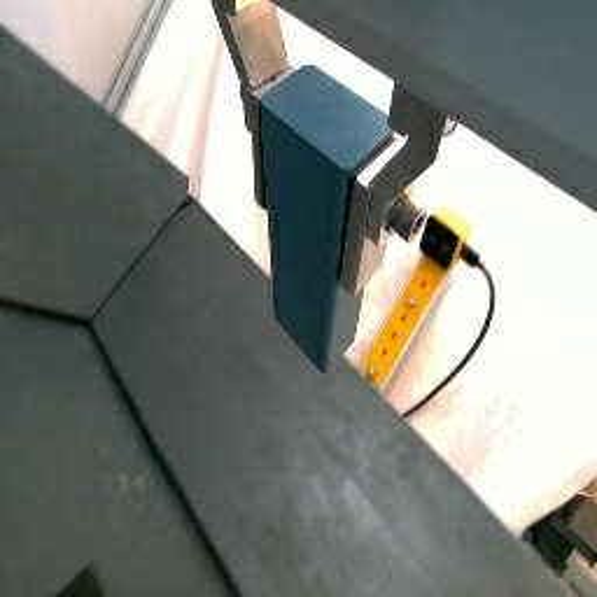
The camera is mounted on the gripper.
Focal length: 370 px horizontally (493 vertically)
The distance between the camera and point (248, 399) comes out to 15 inches.
Point (411, 281) sits 18 inches from the camera.
The picture puts point (507, 134) at a depth of 3 inches.
Of the two, point (180, 43) and point (395, 208), the farther is point (180, 43).
Seen from the camera, point (390, 145) lies at a depth of 5 inches.
The camera is separated from point (166, 528) by 11 inches.
In the real scene, point (166, 528) and point (180, 43) are separated by 30 inches, point to point.
A string stretched from point (248, 399) to point (507, 134) would measure 13 inches.
